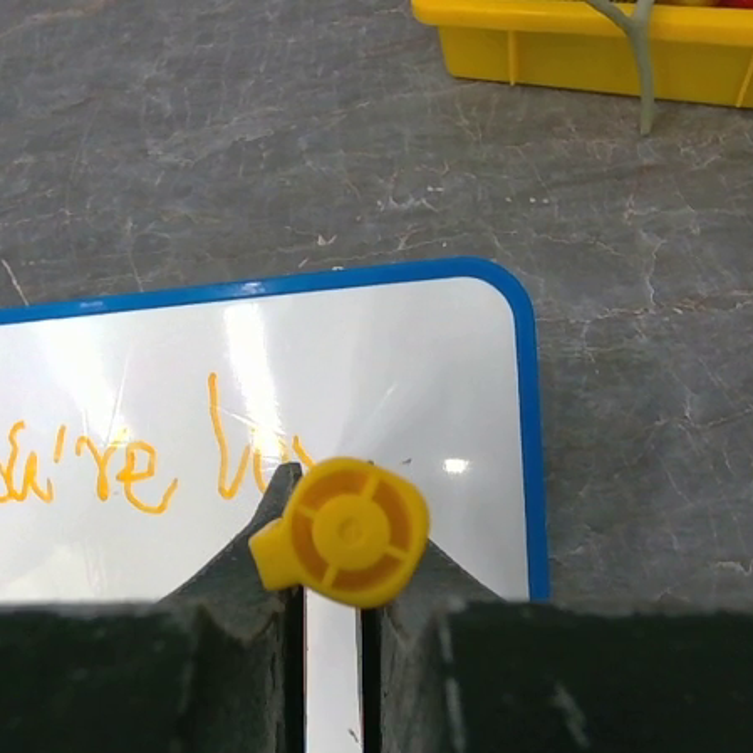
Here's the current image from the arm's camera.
<question>Do you know how wide the yellow-capped marker is?</question>
<answer>0.7in.</answer>
<question>Tell me which of the yellow-capped marker and the whiteboard at pixel (x=74, y=451) is more distant from the lens.
Options: the yellow-capped marker | the whiteboard</question>
<answer>the whiteboard</answer>
